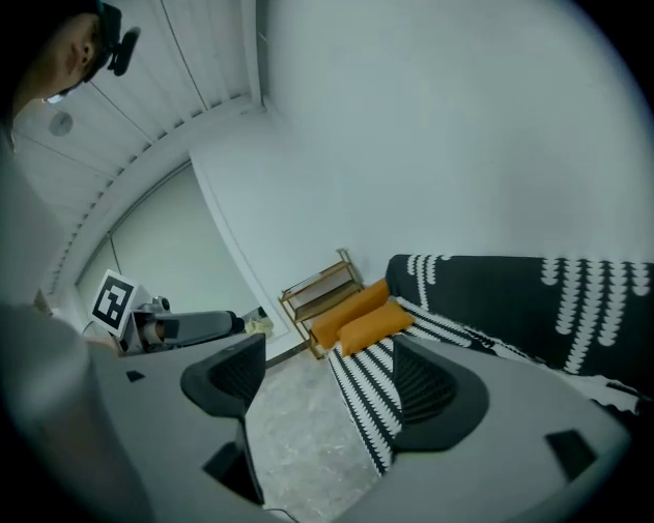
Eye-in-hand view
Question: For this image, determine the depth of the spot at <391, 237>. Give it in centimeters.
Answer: ~89.9 centimeters

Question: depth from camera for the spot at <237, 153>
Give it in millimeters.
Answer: ~1404 millimeters

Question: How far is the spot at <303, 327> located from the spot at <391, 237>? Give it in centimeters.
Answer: ~127.5 centimeters

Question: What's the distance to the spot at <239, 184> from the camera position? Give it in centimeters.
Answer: ~145.9 centimeters

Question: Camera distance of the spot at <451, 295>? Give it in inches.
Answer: ~22.2 inches

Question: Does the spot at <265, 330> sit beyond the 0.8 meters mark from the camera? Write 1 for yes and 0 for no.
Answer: 1

